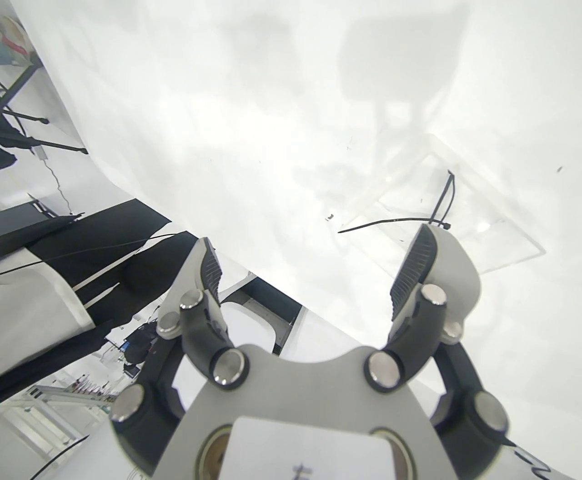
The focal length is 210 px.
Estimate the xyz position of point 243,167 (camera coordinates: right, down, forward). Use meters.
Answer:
(-0.077, -0.067, 0.238)

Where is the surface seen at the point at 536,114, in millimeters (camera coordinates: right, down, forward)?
(131, -63, 116)

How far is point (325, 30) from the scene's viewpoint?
5.38 inches

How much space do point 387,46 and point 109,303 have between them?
828 millimetres

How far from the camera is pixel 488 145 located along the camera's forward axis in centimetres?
13.2

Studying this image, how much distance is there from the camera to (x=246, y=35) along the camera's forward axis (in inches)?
6.27

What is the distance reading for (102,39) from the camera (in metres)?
0.222

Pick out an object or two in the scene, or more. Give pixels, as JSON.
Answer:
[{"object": "clear sheet", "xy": [501, 246]}, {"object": "zip tie", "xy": [395, 220]}]

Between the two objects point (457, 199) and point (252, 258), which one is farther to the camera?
point (252, 258)

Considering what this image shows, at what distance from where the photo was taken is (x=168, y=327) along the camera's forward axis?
0.255ft

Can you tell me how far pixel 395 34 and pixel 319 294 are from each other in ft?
0.976

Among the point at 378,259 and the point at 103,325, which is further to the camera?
the point at 103,325

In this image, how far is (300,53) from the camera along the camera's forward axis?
0.492 ft

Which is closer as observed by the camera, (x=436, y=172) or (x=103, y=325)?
(x=436, y=172)

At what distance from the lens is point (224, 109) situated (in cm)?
20.5

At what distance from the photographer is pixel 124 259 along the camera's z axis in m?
0.626

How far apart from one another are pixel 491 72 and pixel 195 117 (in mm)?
258

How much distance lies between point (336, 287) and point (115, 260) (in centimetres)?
69.4
